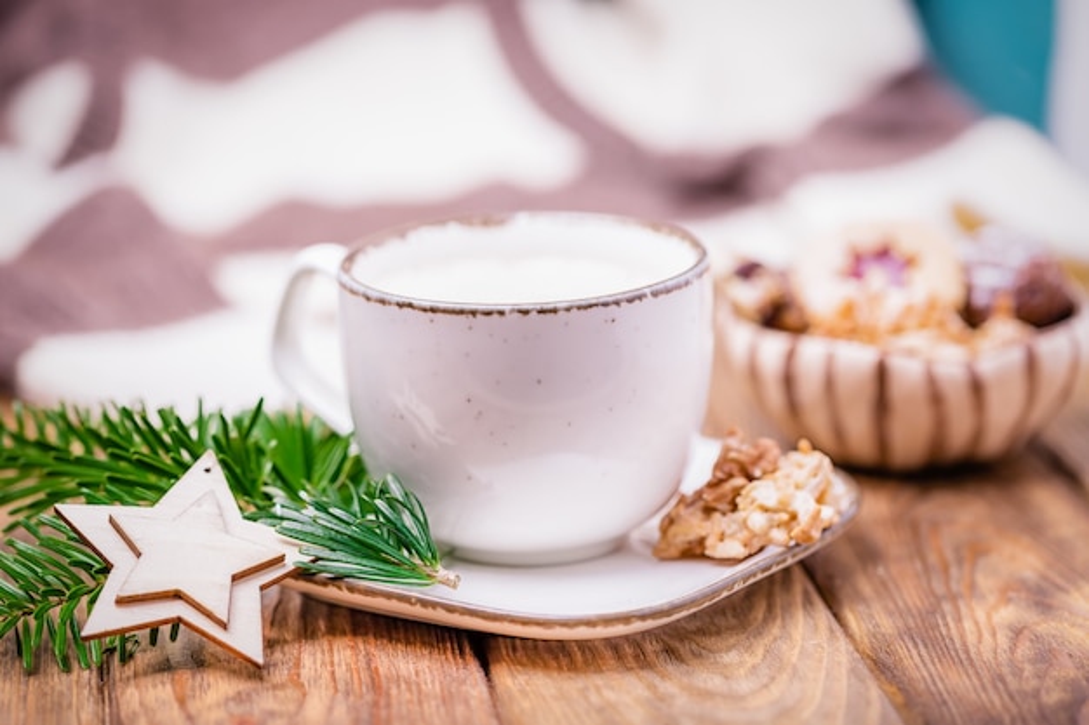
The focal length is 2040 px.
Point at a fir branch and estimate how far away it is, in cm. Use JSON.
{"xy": [364, 534], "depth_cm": 52.6}
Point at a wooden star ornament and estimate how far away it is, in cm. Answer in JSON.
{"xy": [185, 562], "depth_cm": 51.1}
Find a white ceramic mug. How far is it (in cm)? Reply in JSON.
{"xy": [517, 372], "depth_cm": 52.0}
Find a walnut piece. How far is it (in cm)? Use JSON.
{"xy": [752, 503], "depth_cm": 55.1}
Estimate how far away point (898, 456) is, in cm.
64.3
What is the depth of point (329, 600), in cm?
54.5
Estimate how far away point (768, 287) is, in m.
0.670
